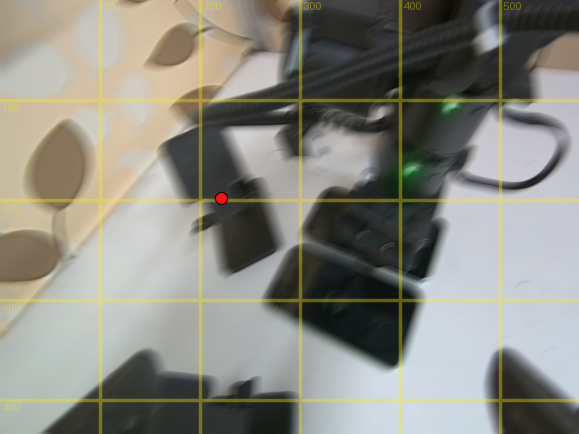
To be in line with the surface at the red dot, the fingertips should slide 10.9 cm to the left.
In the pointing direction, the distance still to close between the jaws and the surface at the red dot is 25.4 cm.
